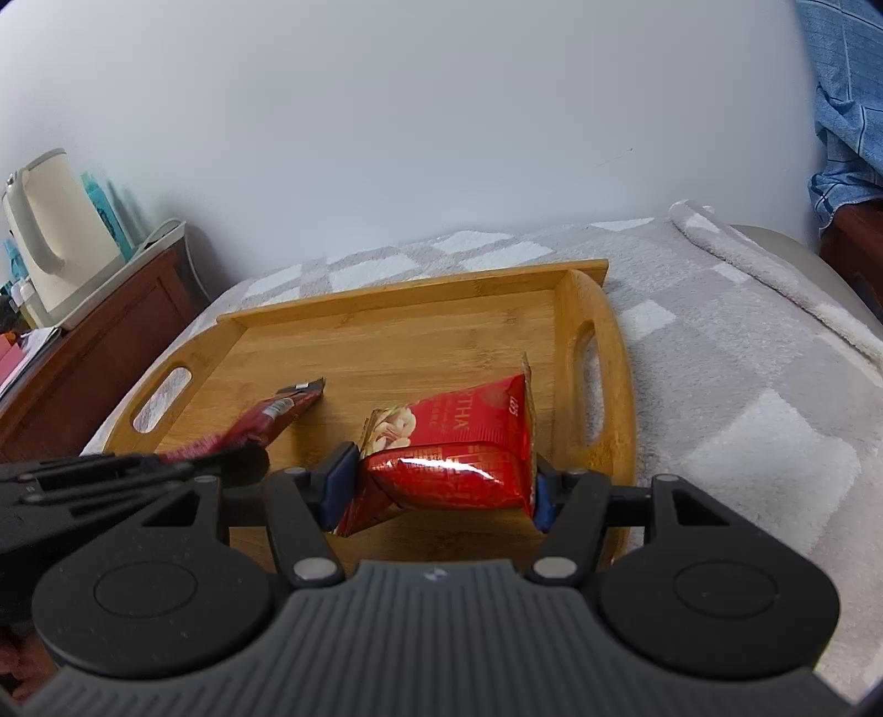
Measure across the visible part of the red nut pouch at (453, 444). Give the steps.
Physical size: about 5.5 cm
Edge pixels: (361, 455), (532, 436)
Apparent size = sqrt((532 - 361)^2 + (455 - 436)^2) = 172 px
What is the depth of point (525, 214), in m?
0.494
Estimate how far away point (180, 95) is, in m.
0.461
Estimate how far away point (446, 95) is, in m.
0.418
